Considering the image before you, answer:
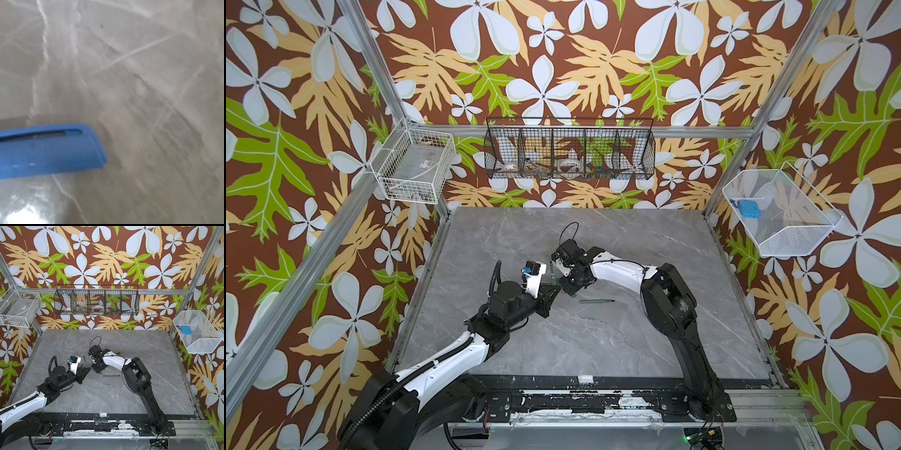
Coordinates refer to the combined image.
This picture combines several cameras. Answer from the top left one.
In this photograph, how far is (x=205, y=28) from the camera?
0.089 meters

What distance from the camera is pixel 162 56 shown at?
0.089 meters

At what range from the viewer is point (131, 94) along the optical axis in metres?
0.090

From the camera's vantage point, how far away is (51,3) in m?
0.088

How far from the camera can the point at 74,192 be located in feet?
0.298

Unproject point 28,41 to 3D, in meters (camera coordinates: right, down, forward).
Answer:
(-0.032, -0.025, 0.088)

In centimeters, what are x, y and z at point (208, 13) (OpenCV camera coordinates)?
(3.6, -3.4, 8.9)

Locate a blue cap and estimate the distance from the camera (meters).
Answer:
[24, 152], 0.080 meters

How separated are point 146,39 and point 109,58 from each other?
0.015 meters

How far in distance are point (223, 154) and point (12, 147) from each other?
0.082 metres

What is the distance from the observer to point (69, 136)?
8.2 centimetres

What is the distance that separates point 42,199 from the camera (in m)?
0.091

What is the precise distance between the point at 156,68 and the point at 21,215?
7.9 cm

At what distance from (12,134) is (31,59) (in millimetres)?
28

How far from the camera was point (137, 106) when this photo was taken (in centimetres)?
9.0
